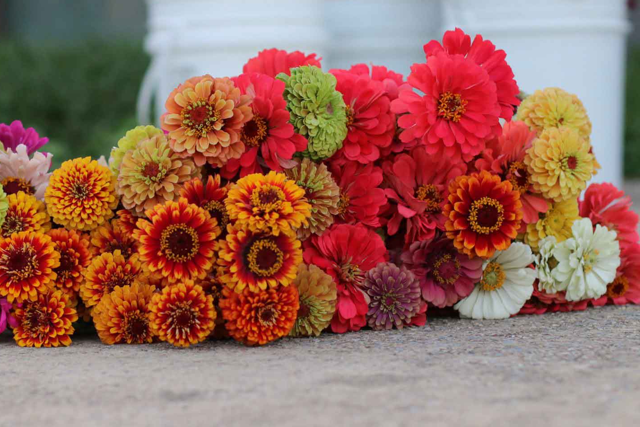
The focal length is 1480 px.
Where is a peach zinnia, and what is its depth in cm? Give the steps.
Pixel: (207, 119)
Edges: (202, 77), (212, 164)
Span in pixels = sqrt((212 - 202)^2 + (164 - 77)^2) = 88 px
Actual span: about 7.2 cm
Depth = focal length * actual span / span in pixels = 1480 * 7.2 / 88 = 121.1 cm
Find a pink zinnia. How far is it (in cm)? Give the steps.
Pixel: (448, 107)
Edges: (412, 66), (483, 147)
Span in pixels = sqrt((483 - 412)^2 + (147 - 66)^2) = 108 px
Actual span: about 9.0 cm
Depth = focal length * actual span / span in pixels = 1480 * 9.0 / 108 = 123.3 cm
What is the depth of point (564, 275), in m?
1.329
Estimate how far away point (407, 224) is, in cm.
128.2
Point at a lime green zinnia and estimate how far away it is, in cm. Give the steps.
Pixel: (315, 109)
Edges: (302, 66), (331, 155)
Span in pixels = sqrt((331 - 302)^2 + (155 - 66)^2) = 94 px
Actual span: about 7.8 cm
Depth = focal length * actual span / span in pixels = 1480 * 7.8 / 94 = 122.8 cm
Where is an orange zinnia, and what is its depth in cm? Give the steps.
Pixel: (177, 240)
Edges: (146, 214), (209, 267)
Span in pixels = sqrt((209 - 146)^2 + (267 - 214)^2) = 82 px
Actual span: about 6.7 cm
Depth = focal length * actual span / span in pixels = 1480 * 6.7 / 82 = 120.9 cm
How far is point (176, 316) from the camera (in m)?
1.197
